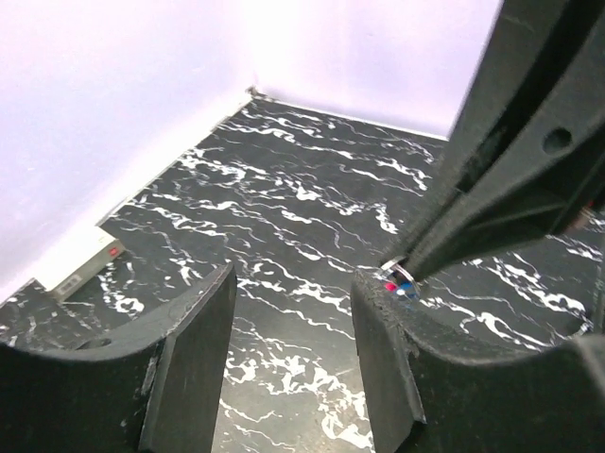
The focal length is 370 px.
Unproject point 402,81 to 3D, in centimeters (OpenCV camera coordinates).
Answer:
(20.2, -27.9, 69.7)

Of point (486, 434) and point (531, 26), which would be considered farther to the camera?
point (531, 26)

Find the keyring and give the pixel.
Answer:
[399, 281]

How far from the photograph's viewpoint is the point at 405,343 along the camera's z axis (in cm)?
7.7

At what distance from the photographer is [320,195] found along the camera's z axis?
61.6cm

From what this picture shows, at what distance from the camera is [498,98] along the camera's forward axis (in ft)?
0.460

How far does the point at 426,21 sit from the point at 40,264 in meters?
0.745

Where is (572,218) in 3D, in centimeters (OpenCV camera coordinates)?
(12.4, -0.5, 16.4)

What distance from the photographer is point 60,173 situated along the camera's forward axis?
23.09 inches

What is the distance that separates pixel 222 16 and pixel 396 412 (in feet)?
2.788

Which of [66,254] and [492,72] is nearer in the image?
[492,72]

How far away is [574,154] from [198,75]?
0.745m

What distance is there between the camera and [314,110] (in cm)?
80.0

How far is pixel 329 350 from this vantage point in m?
0.435

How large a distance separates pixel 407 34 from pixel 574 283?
468 millimetres

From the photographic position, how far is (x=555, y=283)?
1.500 ft

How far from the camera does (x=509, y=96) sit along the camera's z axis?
5.41 inches
